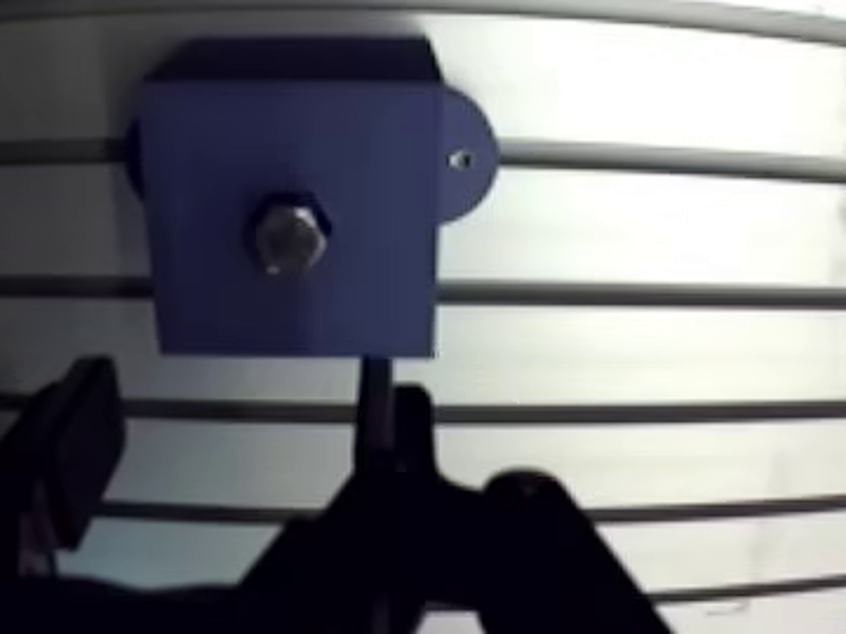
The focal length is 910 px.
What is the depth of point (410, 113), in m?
0.213
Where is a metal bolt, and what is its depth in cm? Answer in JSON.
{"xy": [287, 224], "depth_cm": 21.5}
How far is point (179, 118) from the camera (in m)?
0.212
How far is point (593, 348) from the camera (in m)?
0.320
